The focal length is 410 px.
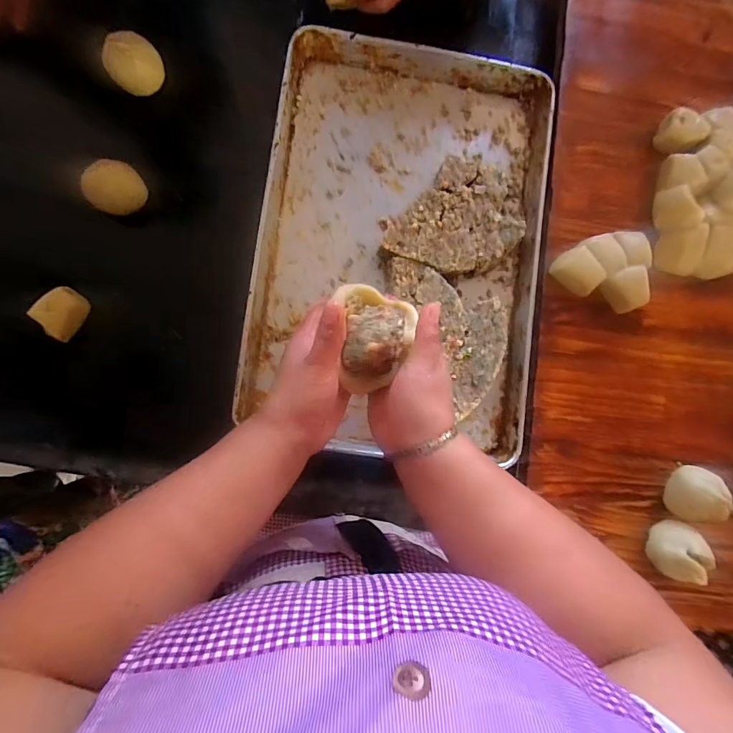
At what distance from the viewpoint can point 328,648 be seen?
19.8cm

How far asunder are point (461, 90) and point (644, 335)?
1.567ft

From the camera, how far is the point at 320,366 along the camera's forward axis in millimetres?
316

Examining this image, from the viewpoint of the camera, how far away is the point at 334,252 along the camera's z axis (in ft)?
2.074

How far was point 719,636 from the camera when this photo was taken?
759 millimetres

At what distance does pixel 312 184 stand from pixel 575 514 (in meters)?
0.624

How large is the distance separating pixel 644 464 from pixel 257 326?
23.50 inches

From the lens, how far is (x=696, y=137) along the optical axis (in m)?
0.624

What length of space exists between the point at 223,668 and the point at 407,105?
2.408ft

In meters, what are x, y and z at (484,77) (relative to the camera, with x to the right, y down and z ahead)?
(0.183, -0.449, 0.642)

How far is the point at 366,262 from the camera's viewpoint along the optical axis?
63.4 centimetres

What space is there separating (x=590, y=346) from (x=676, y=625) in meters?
0.416

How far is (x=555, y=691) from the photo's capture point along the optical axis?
0.615 ft

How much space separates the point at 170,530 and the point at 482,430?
467 mm

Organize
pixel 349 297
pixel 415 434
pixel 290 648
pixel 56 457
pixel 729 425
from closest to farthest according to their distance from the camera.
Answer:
pixel 290 648 → pixel 415 434 → pixel 349 297 → pixel 56 457 → pixel 729 425

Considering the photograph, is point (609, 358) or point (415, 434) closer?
point (415, 434)

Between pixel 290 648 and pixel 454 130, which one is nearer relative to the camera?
pixel 290 648

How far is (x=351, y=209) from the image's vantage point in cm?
64.0

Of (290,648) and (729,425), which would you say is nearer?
(290,648)

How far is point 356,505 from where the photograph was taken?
2.026 feet

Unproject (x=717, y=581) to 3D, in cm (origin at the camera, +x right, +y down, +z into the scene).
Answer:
(53.7, 32.9, 63.4)

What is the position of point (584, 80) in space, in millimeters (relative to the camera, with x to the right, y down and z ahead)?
(348, -456, 660)

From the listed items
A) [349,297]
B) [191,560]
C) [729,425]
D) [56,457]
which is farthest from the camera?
[729,425]
